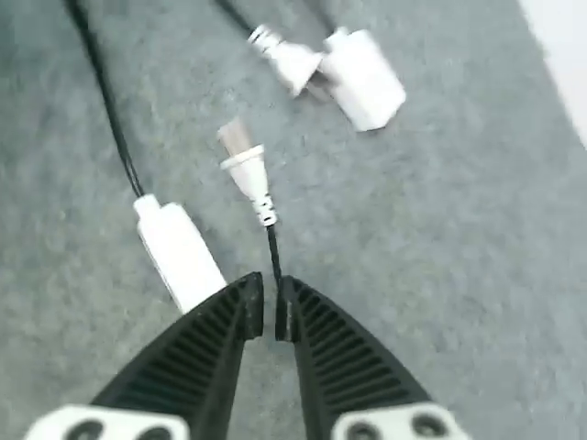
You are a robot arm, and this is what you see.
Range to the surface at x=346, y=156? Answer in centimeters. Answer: 25.5 centimeters
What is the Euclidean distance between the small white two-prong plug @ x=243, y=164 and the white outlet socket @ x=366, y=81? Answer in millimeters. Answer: 87 millimeters
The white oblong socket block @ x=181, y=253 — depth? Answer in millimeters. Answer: 176 millimeters
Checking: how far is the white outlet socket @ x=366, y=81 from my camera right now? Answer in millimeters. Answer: 234 millimeters
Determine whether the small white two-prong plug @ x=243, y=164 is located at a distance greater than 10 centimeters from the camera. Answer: yes
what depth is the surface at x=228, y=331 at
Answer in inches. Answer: 4.1 inches
